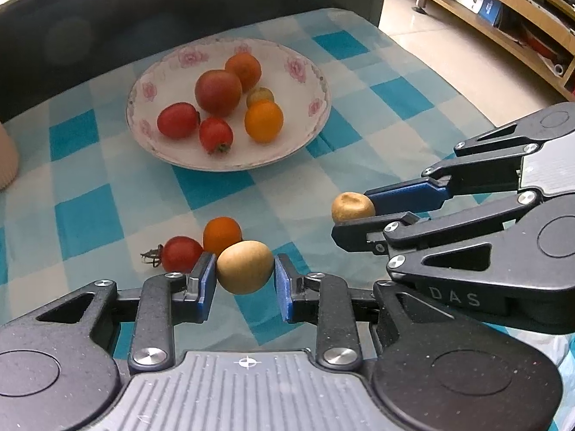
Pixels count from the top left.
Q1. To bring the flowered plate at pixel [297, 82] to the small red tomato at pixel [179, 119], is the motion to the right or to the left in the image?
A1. left

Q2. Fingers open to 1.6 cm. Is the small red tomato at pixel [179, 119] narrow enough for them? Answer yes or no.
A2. no

